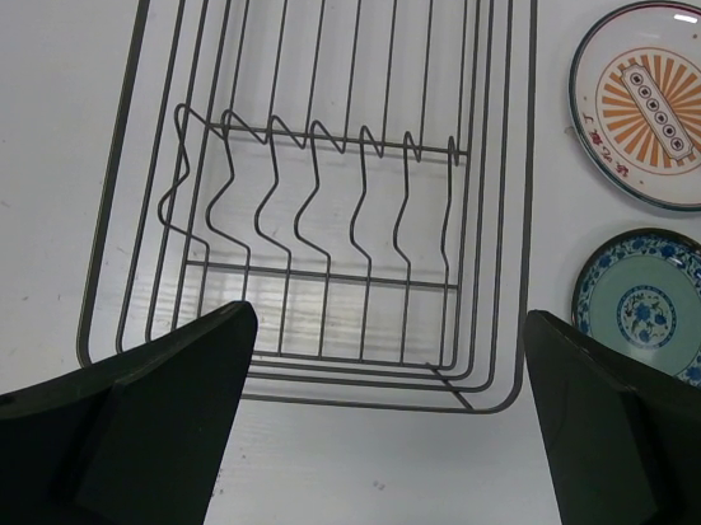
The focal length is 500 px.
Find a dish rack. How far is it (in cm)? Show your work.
Location: (321, 160)
Opposite edges: (108, 162), (531, 184)
Size in pixels = √((531 − 108)² + (184 − 162)²) = 424 px
Physical size ≈ 34.5 cm
Depth = focal length × physical size / size in pixels = 500 × 34.5 / 424 = 40.7 cm
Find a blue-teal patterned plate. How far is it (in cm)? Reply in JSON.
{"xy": [654, 296], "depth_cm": 42.3}
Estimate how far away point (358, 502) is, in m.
0.372
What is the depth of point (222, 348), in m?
0.127
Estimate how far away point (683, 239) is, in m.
0.423
